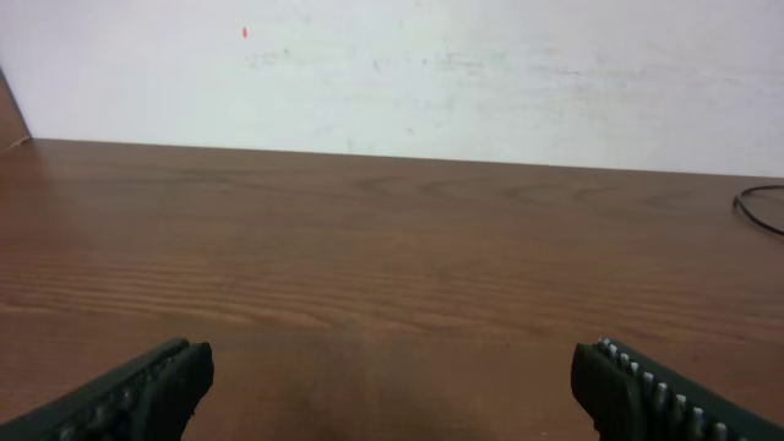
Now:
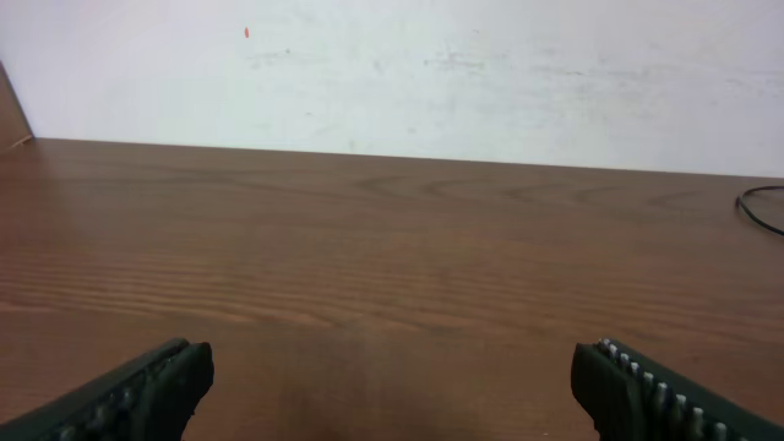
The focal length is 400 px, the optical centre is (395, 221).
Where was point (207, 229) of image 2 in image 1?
[205, 230]
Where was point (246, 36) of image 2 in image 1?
[244, 36]
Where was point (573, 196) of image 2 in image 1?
[572, 196]
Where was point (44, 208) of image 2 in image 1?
[41, 209]
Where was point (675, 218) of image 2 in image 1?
[674, 218]
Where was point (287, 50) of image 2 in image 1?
[285, 51]
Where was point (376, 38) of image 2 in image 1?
[374, 38]
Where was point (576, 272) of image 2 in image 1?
[575, 272]
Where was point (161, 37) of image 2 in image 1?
[158, 37]
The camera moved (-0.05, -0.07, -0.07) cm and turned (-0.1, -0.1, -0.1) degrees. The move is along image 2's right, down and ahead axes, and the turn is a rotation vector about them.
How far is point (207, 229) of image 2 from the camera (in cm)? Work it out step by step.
Same point in image 1: (205, 230)
Lens distortion: small
Corrected for the turn = (205, 230) rotated by (0.1, 0.1, 0.1) degrees = (206, 229)
Disparity in x = 206 - 207 = -1 px, too small to triangulate
Estimated depth ≈ 42.6 cm
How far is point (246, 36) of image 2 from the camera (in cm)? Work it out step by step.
Same point in image 1: (244, 36)
Lens distortion: small
Corrected for the turn = (244, 36) rotated by (0.1, 0.1, 0.1) degrees = (245, 35)
Disparity in x = 245 - 246 = -1 px, too small to triangulate
Estimated depth ≈ 53.1 cm
